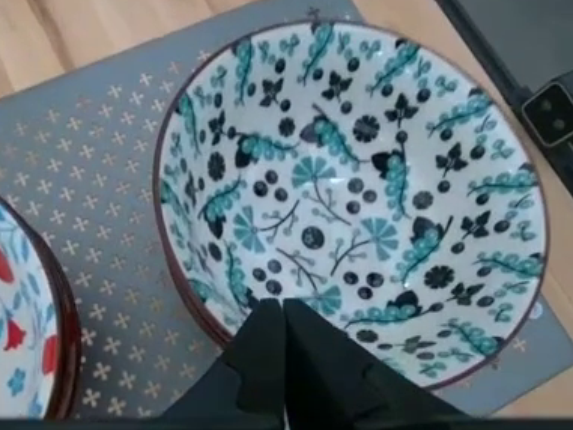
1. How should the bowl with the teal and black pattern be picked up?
Grip it gently by the rim and lift it slowly, since it may be breakable.
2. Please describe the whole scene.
A white bowl decorated with teal and black plant designs sits on a gray mat, with part of another bowl with red and blue designs at the left edge. The mat lies on a light wooden surface, and a dark gripper reaches in from the bottom of the view.
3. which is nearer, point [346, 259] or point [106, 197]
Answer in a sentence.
Between point [346, 259] and point [106, 197], the one closer to the camera is point [346, 259].
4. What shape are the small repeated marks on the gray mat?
Small crosses
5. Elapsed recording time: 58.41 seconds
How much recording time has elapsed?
58.41 seconds
